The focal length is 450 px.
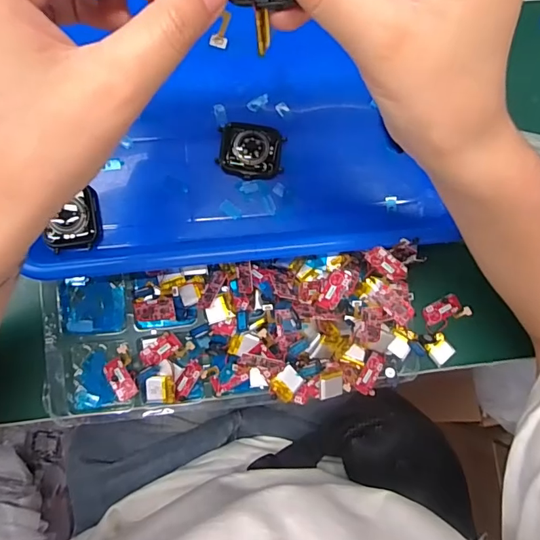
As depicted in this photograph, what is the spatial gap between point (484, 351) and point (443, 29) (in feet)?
0.851

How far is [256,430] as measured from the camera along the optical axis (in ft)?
1.565

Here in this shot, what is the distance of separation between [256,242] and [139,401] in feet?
0.456

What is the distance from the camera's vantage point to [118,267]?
0.316 m

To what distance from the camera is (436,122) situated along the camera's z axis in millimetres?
170

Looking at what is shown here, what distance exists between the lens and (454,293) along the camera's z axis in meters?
0.351

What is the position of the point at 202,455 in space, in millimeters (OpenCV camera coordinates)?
(-68, 187, 457)

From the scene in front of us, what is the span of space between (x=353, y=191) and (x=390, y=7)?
0.191 m

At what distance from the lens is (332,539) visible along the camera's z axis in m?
0.275

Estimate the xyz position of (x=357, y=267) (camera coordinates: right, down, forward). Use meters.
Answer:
(0.064, -0.002, 0.334)

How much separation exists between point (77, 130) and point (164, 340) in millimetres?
196

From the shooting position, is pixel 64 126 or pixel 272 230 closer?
pixel 64 126

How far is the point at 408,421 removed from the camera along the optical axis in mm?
437

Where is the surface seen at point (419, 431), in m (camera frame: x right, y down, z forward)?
(0.142, 0.153, 0.431)

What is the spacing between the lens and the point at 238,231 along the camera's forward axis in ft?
1.068

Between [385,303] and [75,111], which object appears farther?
[385,303]

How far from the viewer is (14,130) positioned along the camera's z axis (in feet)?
0.447

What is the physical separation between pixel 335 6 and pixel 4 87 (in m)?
0.105

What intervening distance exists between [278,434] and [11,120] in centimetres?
41.9

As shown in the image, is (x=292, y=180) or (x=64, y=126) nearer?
(x=64, y=126)

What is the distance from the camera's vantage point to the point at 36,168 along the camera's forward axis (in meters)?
0.141
